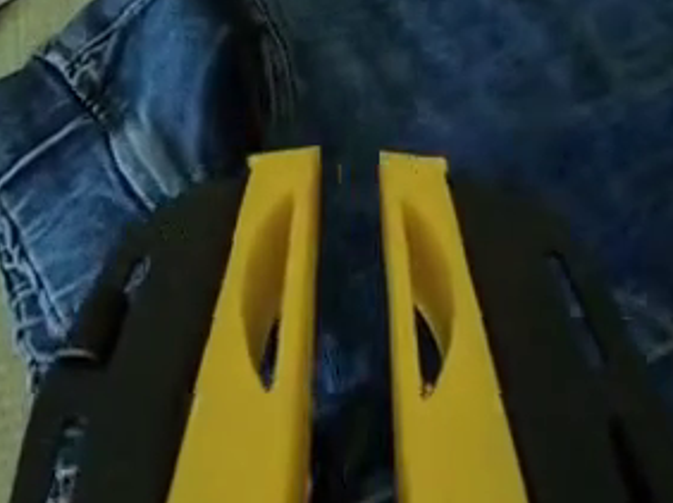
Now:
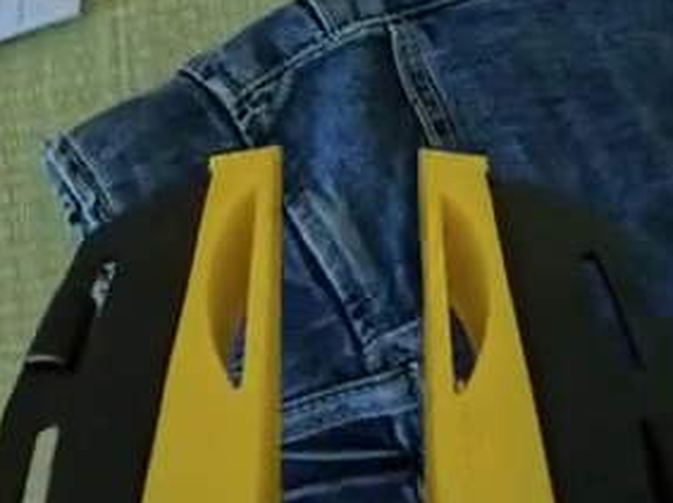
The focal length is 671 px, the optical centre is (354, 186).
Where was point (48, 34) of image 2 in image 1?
out of view
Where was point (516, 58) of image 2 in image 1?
out of view
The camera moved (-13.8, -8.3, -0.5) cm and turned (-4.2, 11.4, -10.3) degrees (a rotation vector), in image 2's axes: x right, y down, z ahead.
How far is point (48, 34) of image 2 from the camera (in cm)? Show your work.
Match in image 1: out of view, so can't triangulate
Estimated depth ≈ 33.5 cm
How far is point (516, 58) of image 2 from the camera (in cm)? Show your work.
Match in image 1: out of view, so can't triangulate
Estimated depth ≈ 35.3 cm
